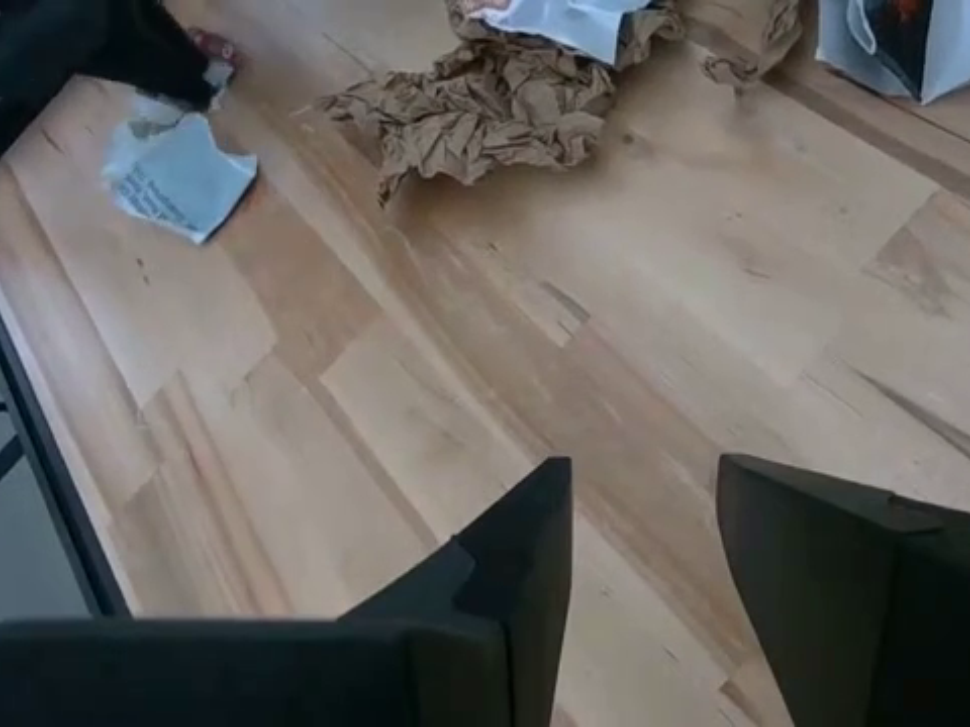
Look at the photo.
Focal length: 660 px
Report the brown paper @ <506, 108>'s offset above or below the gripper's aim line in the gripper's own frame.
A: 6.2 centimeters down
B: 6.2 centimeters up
B: 6.2 centimeters up
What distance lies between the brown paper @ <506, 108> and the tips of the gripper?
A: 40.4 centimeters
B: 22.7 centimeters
B: 22.7 centimeters
